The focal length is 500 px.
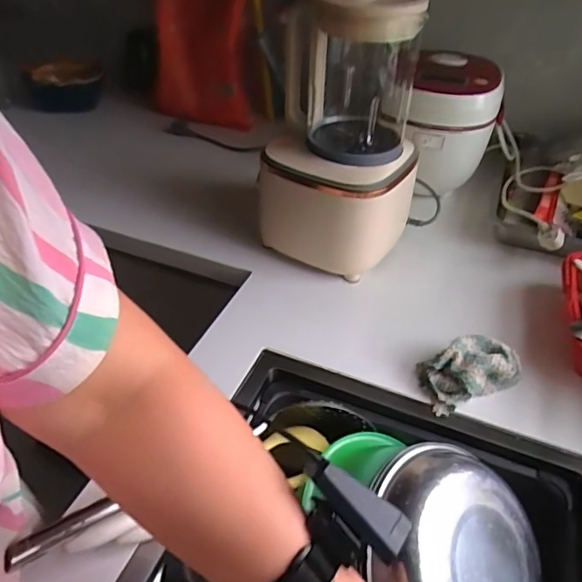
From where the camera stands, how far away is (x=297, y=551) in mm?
295

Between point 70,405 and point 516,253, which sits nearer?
point 70,405

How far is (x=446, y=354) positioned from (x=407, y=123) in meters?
0.411

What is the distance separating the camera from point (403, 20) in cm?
54.6

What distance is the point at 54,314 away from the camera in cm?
23.4

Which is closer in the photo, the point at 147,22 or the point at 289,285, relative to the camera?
the point at 289,285

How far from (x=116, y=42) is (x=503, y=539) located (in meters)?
1.488

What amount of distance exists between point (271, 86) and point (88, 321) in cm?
104.1

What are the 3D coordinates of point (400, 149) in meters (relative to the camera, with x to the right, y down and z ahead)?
(0.151, -0.195, 0.683)

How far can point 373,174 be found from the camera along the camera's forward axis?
25.56 inches

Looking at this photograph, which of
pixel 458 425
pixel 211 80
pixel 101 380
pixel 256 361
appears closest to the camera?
pixel 101 380

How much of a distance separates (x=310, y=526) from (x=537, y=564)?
1.019 ft

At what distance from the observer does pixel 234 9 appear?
108.1cm

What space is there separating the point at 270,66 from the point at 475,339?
828mm

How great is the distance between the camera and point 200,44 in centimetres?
119.3

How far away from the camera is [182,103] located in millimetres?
1292

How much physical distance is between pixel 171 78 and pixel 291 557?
49.53 inches

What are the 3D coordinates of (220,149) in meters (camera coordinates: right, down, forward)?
(-0.160, -0.321, 1.124)

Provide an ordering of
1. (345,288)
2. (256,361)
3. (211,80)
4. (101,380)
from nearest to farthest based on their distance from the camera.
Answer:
(101,380), (256,361), (345,288), (211,80)

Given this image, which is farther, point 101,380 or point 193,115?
point 193,115

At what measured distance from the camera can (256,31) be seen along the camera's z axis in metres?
1.114

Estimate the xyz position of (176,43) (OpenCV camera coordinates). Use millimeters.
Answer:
(-286, -621, 1233)

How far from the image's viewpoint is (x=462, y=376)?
22.39 inches
